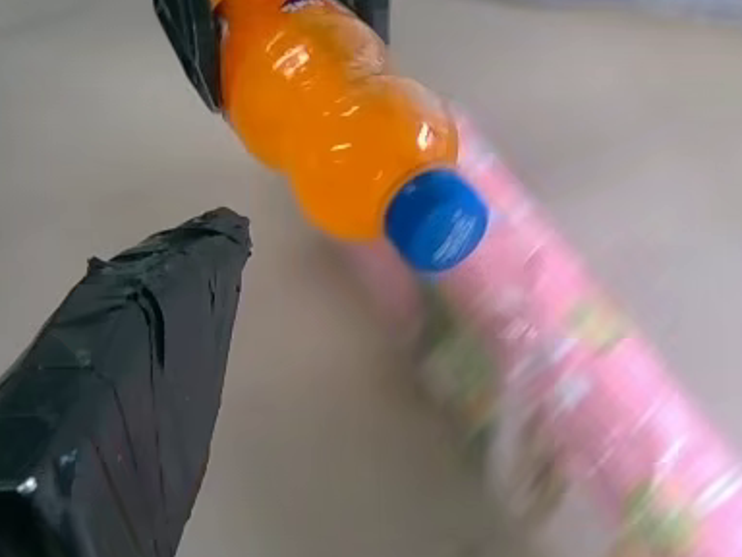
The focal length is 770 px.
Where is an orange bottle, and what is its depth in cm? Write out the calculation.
Position in the image: (360, 136)
Edges: (287, 174), (388, 73)
Size in pixels = √((388 - 287)² + (174 - 73)²) = 143 px
True size ≈ 4.4 cm
Distance from the camera = focal length · true size / size in pixels = 770 · 4.4 / 143 = 23.7 cm
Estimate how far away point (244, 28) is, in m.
0.26
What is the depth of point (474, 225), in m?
0.22
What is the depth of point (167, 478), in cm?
7.5
